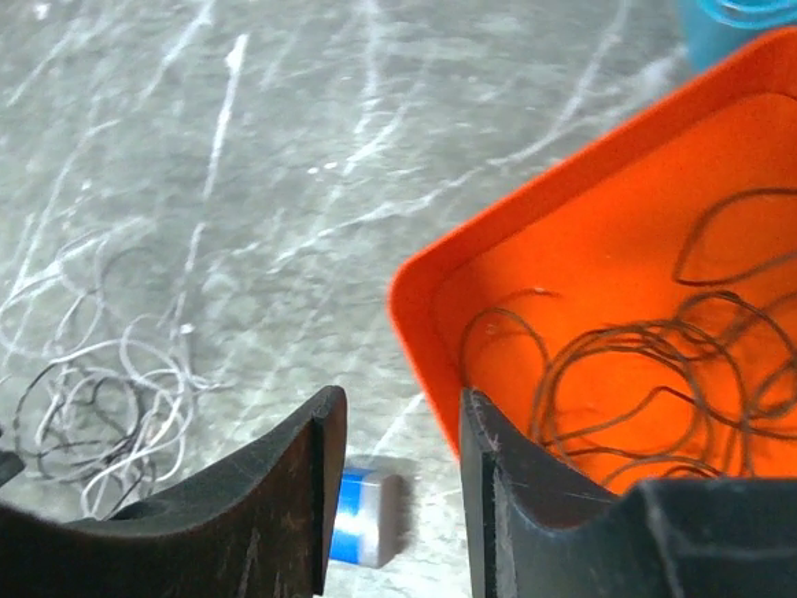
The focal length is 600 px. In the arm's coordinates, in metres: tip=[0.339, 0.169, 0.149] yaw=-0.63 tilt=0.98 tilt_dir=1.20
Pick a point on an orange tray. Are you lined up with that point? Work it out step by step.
Orange tray: at (788, 120)
Going straight down, the gripper lands at: (520, 383)
Gap right in the image ≈ 0.112 m
Gap up in the image ≈ 0.109 m
Image right, in the arm's axes = (cos(yaw), sin(yaw)) = (cos(-0.63), sin(-0.63)) = (0.808, -0.589)
Image up, in the arm's axes = (-sin(yaw), cos(yaw)) = (0.589, 0.808)
Move = gap right × image right + gap up × image up = 0.112 × (0.808, -0.589) + 0.109 × (0.589, 0.808) = (0.155, 0.022) m
Target = tip + move = (0.339, 0.169) + (0.155, 0.022) = (0.494, 0.191) m
Distance to move = √(0.155² + 0.022²) = 0.157 m
Lined up (within 0.02 m)? 0.157 ≥ 0.02, so no
